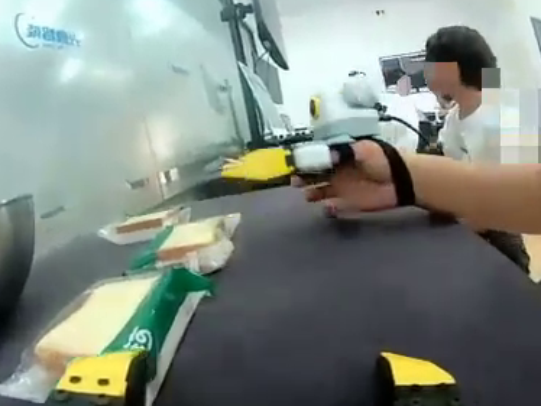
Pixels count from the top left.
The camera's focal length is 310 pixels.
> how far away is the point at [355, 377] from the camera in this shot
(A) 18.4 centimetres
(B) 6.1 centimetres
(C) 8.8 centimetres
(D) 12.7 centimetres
D
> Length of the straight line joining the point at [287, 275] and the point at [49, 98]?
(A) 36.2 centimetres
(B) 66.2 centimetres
B
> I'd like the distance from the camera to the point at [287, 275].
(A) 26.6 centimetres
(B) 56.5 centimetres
A
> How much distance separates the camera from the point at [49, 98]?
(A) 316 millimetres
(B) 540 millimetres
B
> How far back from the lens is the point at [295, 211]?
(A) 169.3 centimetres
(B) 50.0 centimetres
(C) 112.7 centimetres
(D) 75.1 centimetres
B
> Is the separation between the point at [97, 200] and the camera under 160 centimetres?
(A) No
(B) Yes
B
